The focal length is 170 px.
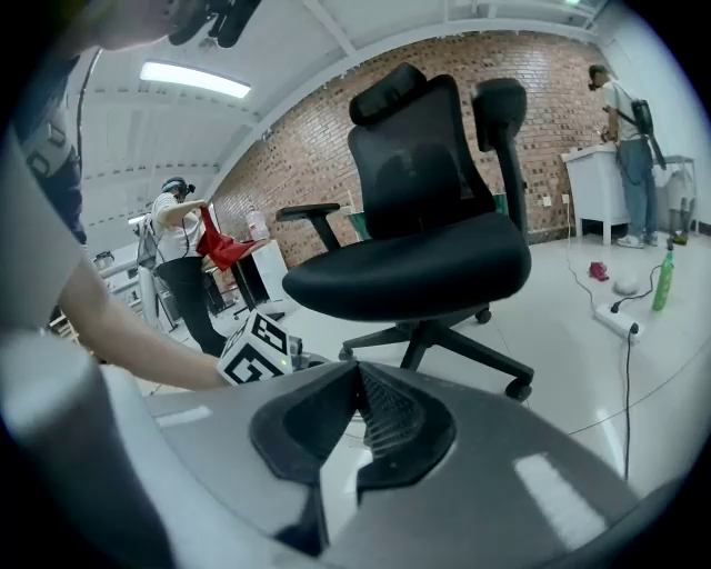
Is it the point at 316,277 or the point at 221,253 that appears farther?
the point at 221,253

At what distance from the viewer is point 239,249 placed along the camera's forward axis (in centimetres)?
112.7

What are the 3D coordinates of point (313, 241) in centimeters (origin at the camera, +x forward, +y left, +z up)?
(206.7, 58.4, 50.1)

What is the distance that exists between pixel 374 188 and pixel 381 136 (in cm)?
22.7

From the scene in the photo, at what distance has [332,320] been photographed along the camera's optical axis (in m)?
1.160

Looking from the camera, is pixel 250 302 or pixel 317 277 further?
pixel 250 302

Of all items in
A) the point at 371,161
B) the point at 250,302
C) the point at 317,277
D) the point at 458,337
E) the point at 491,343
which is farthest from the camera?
the point at 250,302

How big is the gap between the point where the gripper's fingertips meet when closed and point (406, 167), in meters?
0.638

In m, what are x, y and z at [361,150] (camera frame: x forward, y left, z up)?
(0.622, -0.008, 0.567)

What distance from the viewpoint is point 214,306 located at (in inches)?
115.39

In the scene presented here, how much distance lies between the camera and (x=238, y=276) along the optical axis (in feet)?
4.387

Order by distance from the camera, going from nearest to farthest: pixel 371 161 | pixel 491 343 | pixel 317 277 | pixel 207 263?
pixel 317 277 < pixel 491 343 < pixel 371 161 < pixel 207 263

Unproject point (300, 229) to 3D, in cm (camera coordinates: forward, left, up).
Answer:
(207.4, 77.2, 67.3)

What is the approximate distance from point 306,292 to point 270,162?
252.4cm

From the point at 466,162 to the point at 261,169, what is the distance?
2.646m

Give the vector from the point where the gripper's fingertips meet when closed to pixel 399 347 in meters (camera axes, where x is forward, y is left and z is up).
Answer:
(0.580, -0.178, -0.233)

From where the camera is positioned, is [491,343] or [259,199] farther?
[259,199]

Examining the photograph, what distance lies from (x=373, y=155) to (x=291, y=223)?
181.0cm

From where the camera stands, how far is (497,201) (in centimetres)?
77.7

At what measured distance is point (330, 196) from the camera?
1.757 metres

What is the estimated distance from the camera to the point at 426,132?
440 millimetres

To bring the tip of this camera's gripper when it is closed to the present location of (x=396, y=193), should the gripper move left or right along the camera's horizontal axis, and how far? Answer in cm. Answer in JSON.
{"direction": "right", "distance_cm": 13.9}

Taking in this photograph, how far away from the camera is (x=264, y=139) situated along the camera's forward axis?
69.13 inches

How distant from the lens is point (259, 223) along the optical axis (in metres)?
2.010

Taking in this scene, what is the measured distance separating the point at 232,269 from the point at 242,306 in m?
1.479

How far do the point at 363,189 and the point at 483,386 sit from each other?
0.815 metres

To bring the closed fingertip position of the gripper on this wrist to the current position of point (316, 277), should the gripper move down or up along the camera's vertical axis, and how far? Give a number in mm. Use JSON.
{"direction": "up", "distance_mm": 60}
